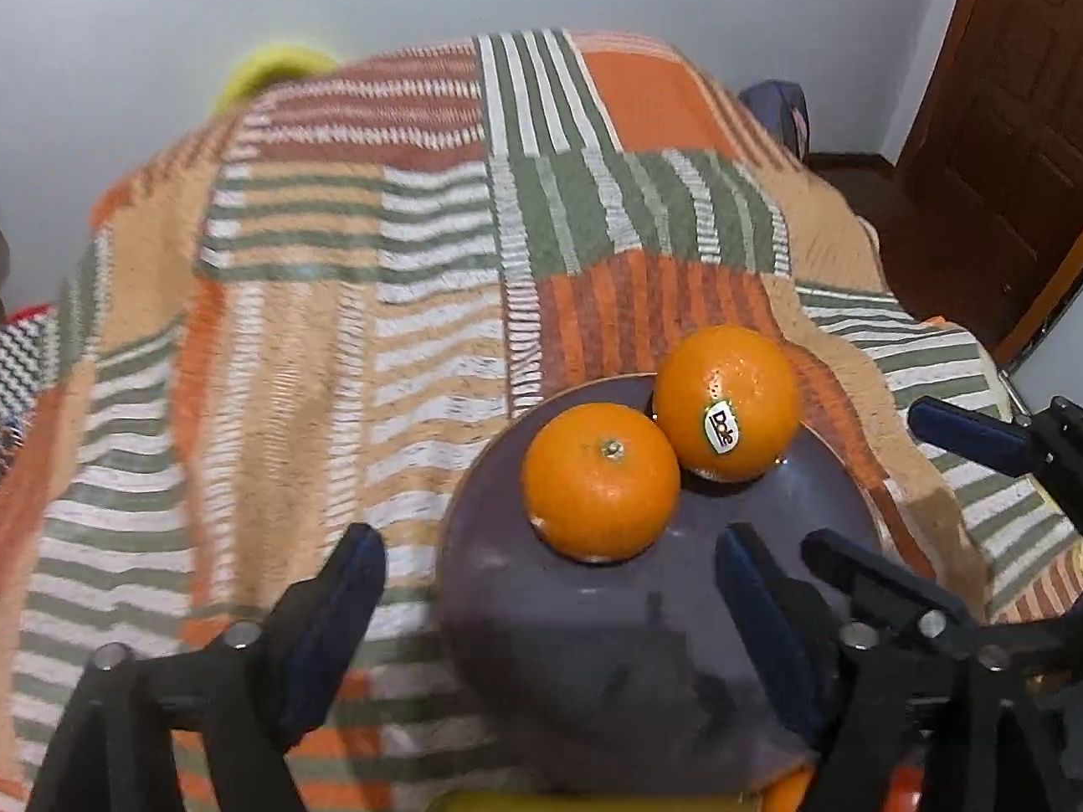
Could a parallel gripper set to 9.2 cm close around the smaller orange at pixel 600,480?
yes
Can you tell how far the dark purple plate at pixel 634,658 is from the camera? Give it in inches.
7.2 in
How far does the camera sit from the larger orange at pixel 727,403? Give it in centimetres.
19.5 cm
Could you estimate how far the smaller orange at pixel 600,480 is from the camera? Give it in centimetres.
18.7 cm
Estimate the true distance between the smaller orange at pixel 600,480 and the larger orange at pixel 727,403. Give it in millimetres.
59 mm
